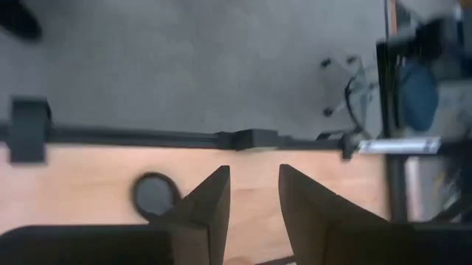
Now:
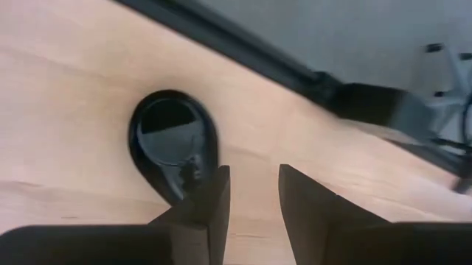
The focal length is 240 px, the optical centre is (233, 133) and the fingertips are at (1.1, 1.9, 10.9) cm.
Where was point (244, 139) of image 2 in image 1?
[192, 183]
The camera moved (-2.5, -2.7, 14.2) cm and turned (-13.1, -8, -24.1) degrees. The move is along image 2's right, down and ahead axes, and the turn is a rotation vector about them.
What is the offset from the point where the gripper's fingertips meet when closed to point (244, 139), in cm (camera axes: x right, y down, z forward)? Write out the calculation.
In image 1: (192, 183)
Lens distortion: small
Without the rotation = (192, 183) rotated by (13.1, 8, 24.1) degrees = (220, 115)
Disparity in x = 220 - 244 = -24 px
Pixels from centre = 220 - 233 = -13 px
Depth = (focal length × move right - pixels from centre × move ahead) / disparity = (240 × (-2.5) - (-13) × 14.2) / (-24) = (-600 - (-184.6)) / (-24) = -415.4 / (-24) = 17.3 cm
Right of the camera = (x - centre x) × depth / focal length = (244 - 233) × 17.3 / 240 = 0.8 cm
Down from the camera = (y - centre y) × depth / focal length = (139 - 133) × 17.3 / 240 = 0.4 cm
Offset = (right, down, depth) - fingertips = (0.8, 0.4, 17.3) - (1.1, 1.9, 10.9) = (-0.3, -1.5, 6.4) cm
If I closed now, would that point be between the fingertips? no
